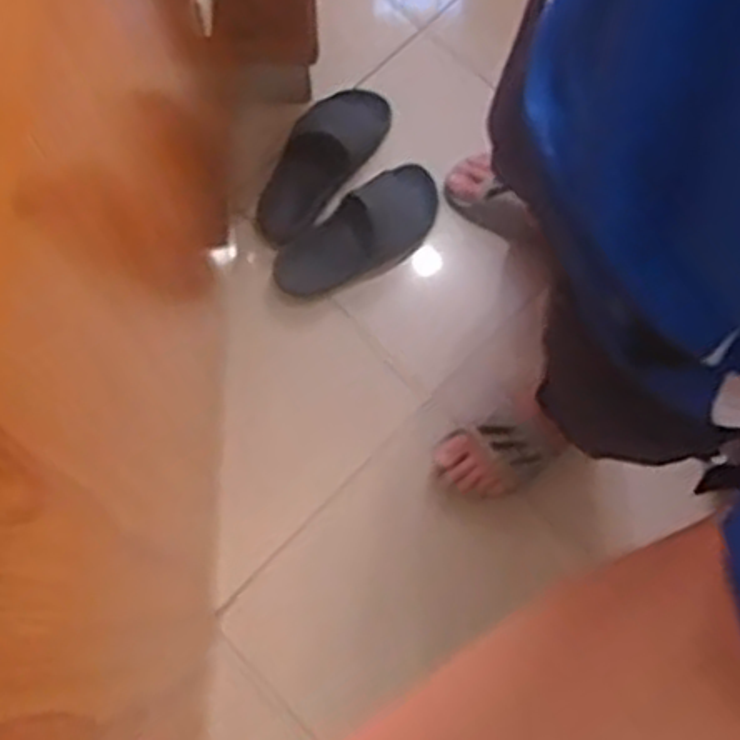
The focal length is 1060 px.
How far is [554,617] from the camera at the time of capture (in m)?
0.45

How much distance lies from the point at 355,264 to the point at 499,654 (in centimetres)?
101.6

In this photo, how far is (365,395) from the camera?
1.42 m

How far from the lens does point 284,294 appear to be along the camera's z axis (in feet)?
4.76

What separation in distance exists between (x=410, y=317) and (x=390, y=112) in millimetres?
284

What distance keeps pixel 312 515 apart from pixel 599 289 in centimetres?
83.7

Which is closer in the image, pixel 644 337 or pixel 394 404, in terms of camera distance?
pixel 644 337

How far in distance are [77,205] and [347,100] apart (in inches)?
15.41

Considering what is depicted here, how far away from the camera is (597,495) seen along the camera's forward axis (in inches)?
53.68

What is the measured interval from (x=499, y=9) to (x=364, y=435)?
24.77 inches

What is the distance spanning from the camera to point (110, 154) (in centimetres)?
139.6

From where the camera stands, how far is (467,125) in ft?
4.76

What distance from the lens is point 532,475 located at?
4.447 feet

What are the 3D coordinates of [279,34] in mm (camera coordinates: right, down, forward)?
(-113, -416, 1271)

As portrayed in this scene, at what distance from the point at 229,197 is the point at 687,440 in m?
0.95

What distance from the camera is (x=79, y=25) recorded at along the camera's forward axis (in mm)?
1340

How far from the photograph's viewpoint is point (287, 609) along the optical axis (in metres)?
1.37

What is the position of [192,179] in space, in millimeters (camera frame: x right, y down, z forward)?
(-246, -265, 1445)

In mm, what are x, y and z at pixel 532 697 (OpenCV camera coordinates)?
(63, 125, 431)

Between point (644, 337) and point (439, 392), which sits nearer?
point (644, 337)
